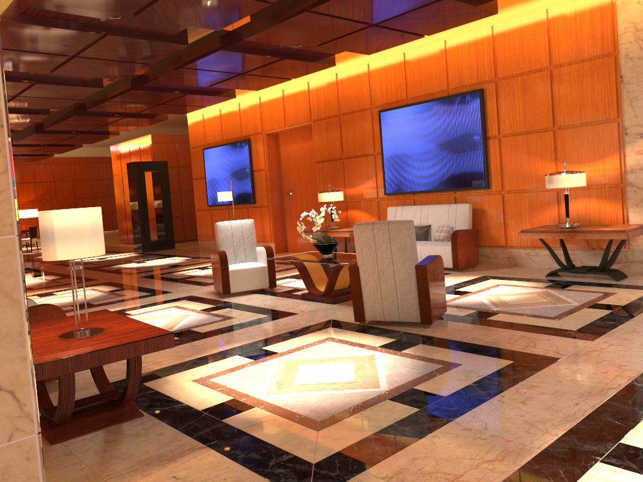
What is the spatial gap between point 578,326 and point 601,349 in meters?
0.64

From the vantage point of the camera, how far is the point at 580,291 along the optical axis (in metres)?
5.91

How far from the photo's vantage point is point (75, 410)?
10.8ft

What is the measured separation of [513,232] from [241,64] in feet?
15.5

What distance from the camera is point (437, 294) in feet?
16.4

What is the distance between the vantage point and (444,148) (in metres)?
8.59

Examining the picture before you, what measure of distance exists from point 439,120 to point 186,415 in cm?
651

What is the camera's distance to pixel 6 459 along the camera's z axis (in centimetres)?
161

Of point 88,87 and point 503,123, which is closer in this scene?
point 503,123

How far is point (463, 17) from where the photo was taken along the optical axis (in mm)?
6891

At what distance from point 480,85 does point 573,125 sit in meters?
1.52

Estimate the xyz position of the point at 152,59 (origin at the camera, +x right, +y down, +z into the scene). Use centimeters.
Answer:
(-236, -221, 774)

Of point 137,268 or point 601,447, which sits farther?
point 137,268

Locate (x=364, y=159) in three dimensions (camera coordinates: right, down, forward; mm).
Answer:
(766, -1063, 9914)

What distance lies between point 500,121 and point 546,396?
17.9ft

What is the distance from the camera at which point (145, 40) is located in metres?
6.82

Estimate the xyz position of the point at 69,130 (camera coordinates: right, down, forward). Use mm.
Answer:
(-6232, -2189, 13754)

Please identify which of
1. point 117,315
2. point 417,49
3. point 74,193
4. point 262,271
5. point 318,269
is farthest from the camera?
point 74,193

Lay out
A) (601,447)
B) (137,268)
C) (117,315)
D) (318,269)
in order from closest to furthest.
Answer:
(601,447) → (117,315) → (318,269) → (137,268)

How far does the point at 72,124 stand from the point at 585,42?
10855 millimetres

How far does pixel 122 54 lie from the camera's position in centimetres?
738

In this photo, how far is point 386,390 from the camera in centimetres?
345

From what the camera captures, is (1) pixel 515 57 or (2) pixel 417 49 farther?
(2) pixel 417 49
